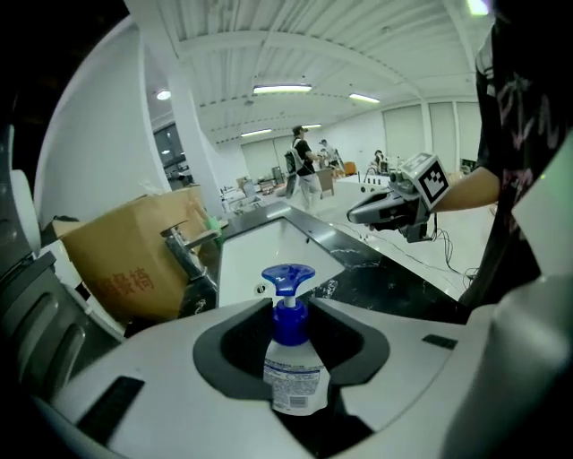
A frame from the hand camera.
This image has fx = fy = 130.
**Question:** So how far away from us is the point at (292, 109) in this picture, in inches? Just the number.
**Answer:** 131.0

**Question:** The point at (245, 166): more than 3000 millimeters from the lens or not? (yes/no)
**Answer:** yes

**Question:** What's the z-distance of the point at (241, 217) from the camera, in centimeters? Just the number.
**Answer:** 79.9

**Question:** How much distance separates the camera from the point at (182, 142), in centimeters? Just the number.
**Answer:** 116.0

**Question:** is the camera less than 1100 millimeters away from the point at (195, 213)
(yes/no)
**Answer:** yes

